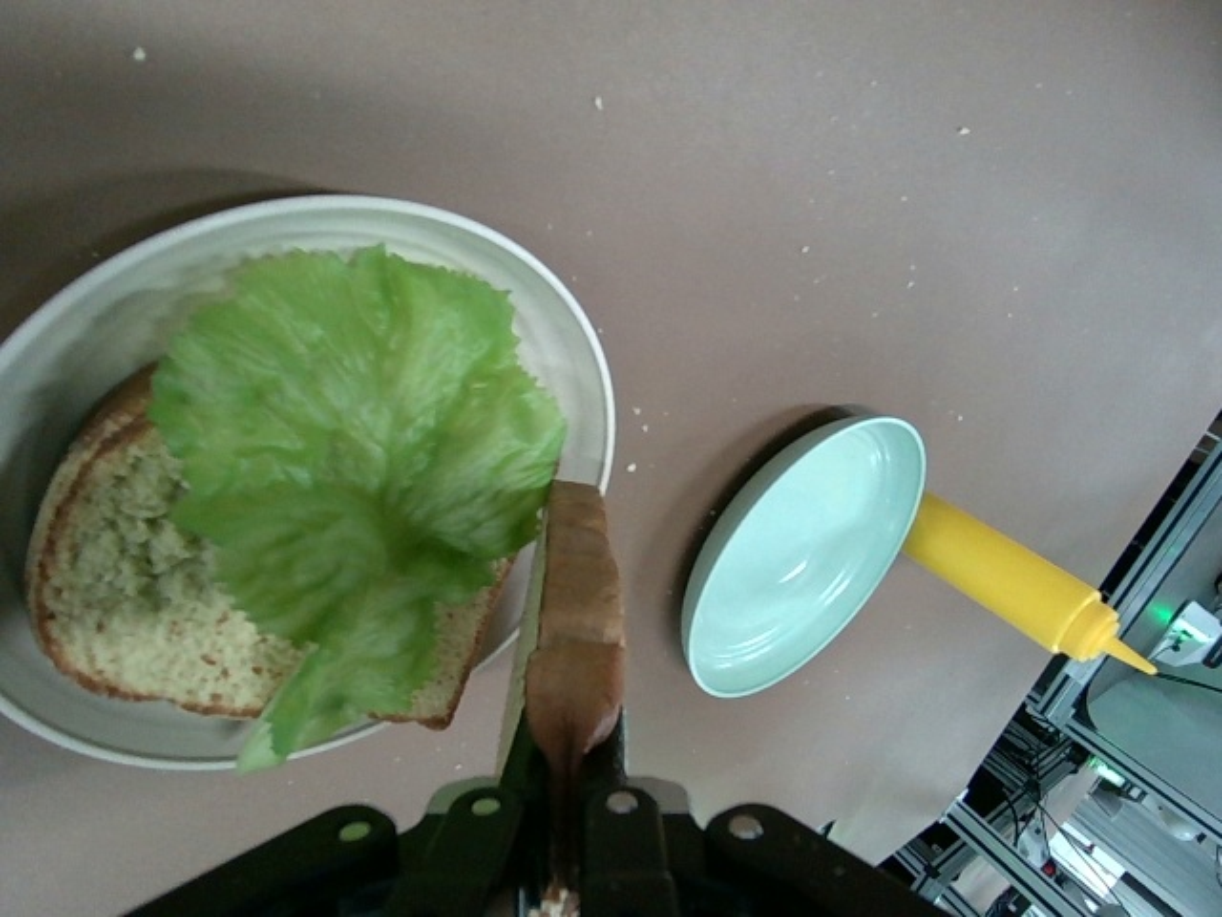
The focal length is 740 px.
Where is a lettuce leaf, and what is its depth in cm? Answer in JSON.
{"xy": [354, 449], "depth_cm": 21.6}
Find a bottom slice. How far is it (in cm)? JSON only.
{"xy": [126, 593], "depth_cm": 20.6}
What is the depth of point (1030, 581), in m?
0.474
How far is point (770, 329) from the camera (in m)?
0.353
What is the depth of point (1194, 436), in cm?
107.7
